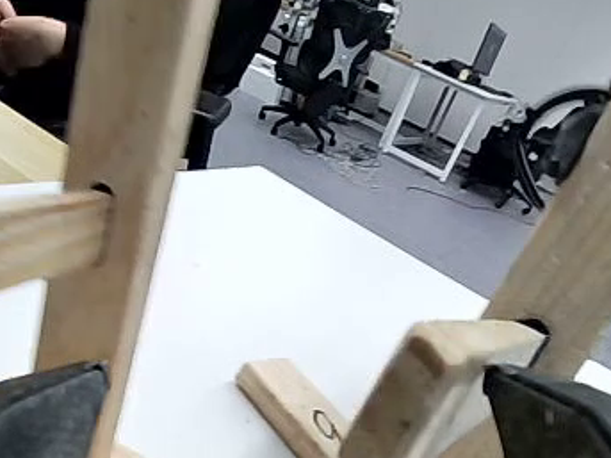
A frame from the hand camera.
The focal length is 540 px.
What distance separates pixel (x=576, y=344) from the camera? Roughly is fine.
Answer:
About 16 centimetres
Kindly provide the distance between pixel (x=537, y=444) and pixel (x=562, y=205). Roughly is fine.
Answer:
About 11 centimetres
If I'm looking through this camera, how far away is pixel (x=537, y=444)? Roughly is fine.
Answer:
About 8 centimetres
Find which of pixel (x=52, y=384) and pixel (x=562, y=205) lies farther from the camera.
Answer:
Pixel (x=562, y=205)
